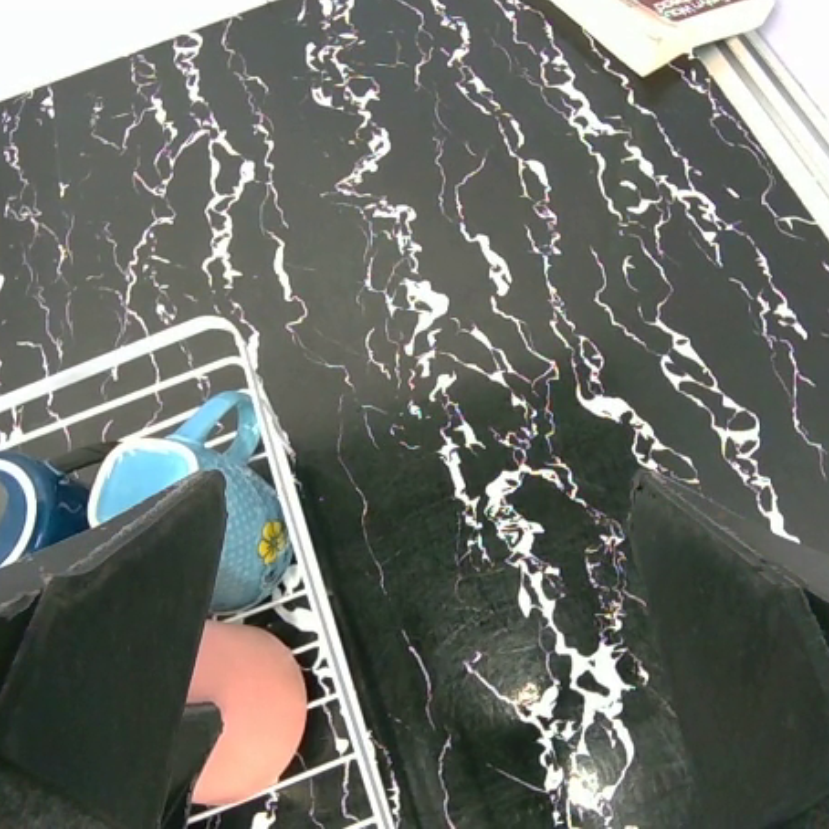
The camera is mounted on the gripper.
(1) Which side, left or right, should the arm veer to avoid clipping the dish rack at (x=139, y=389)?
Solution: right
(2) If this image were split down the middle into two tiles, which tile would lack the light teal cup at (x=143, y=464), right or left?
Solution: right
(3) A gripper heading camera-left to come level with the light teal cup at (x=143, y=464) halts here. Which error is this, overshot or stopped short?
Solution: stopped short
